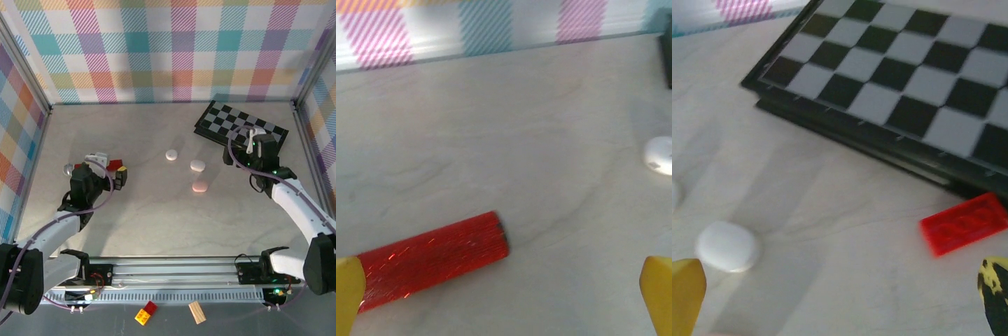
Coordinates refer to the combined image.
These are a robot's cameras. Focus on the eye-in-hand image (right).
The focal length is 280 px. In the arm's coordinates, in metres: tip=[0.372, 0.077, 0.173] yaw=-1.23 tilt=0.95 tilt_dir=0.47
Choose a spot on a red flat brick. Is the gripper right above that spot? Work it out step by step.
Red flat brick: at (966, 224)
Spot straight below the gripper: (874, 295)
Error right in the image ≈ 0.079 m
Error up in the image ≈ 0.050 m
Image right, in the arm's axes = (cos(yaw), sin(yaw)) = (cos(-1.23), sin(-1.23)) = (0.334, -0.942)
Image up, in the arm's axes = (-sin(yaw), cos(yaw)) = (0.942, 0.334)
Move = error right × image right + error up × image up = 0.079 × (0.334, -0.942) + 0.050 × (0.942, 0.334) = (0.073, -0.058) m
New position = tip + move = (0.372, 0.077) + (0.073, -0.058) = (0.445, 0.019) m
Distance to move = √(0.073² + (-0.058)²) = 0.093 m
Lined up (within 0.02 m)? 0.093 ≥ 0.02, so no
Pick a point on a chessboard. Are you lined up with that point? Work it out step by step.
Chessboard: at (930, 84)
Spot straight below the gripper: (874, 295)
Error right in the image ≈ 0.071 m
Error up in the image ≈ 0.184 m
Image right, in the arm's axes = (cos(yaw), sin(yaw)) = (cos(-1.23), sin(-1.23)) = (0.334, -0.942)
Image up, in the arm's axes = (-sin(yaw), cos(yaw)) = (0.942, 0.334)
Move = error right × image right + error up × image up = 0.071 × (0.334, -0.942) + 0.184 × (0.942, 0.334) = (0.197, -0.005) m
New position = tip + move = (0.372, 0.077) + (0.197, -0.005) = (0.569, 0.072) m
Distance to move = √(0.197² + (-0.005)²) = 0.197 m
Lined up (within 0.02 m)? 0.197 ≥ 0.02, so no
